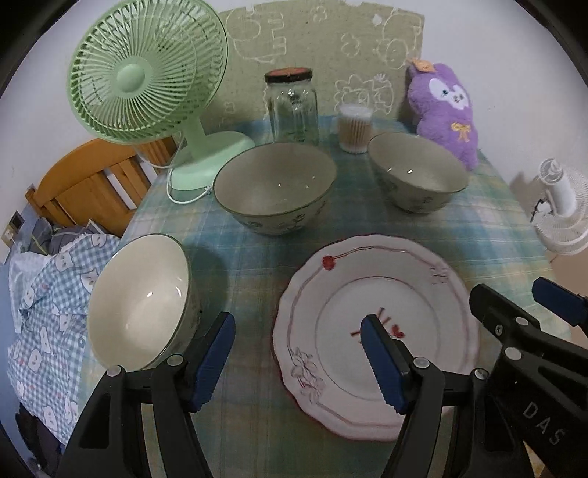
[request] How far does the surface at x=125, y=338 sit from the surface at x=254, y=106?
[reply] Best guess: 18.2 inches.
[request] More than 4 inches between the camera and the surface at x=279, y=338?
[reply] Yep.
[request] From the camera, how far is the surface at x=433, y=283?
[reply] Depth: 7.2 inches.
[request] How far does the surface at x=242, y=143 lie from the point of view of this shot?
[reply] 14.1 inches from the camera.
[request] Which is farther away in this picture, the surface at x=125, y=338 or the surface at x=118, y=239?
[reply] The surface at x=118, y=239 is the more distant one.
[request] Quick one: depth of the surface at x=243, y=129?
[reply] I'd say 16.3 inches.
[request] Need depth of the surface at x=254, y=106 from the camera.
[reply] About 15.4 inches.
